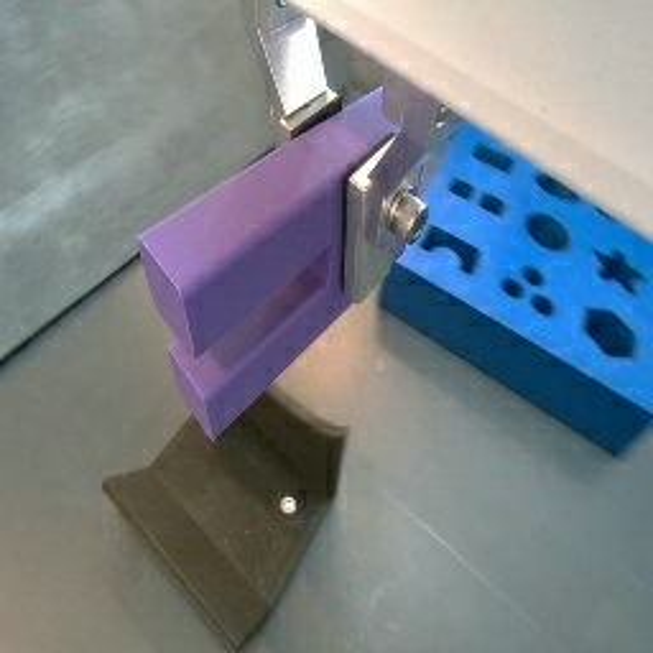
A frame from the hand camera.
In this image, the depth of the surface at (631,593) is roughly two hundred seventy-eight millimetres.
Between the surface at (608,218) and the surface at (485,406), the one closer to the camera is the surface at (485,406).
The camera is separated from the surface at (373,360) by three hundred sixty-four millimetres.
The distance between the lens and the surface at (230,480) is two hundred ninety-four millimetres.
In camera coordinates, the surface at (133,564) has a depth of two hundred sixty-eight millimetres.
The estimated distance from the surface at (631,593) to the surface at (133,564) is three hundred forty-six millimetres.
